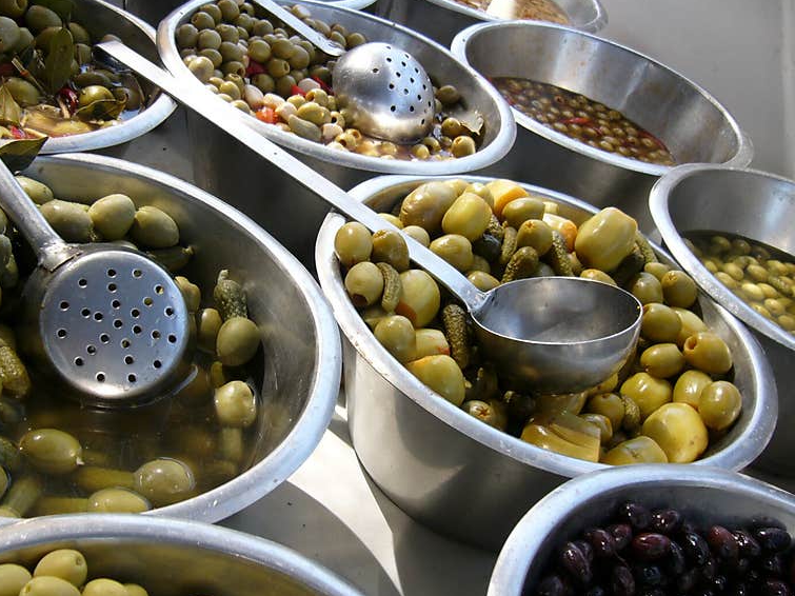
Could you estimate how far the point at (127, 223) is from the camera (millimetres)? A rough figure will do. Digits only.
Answer:
649
Compute the norm of the vector from the point at (179, 389) to the metal ladle seen at (503, 316). Measure in millimetres. A rough figure will do. Digits only.
Answer:
183
Which is nearer to the camera, would you say: the round metal bowl seen at (468, 448) or the ladle handle seen at (290, 164)?
Answer:
round metal bowl
Estimate the camera's range to the bowl of green olives seen at (468, 397). Measure in millimetres. A rough figure will do. Digits only.
Answer:
631
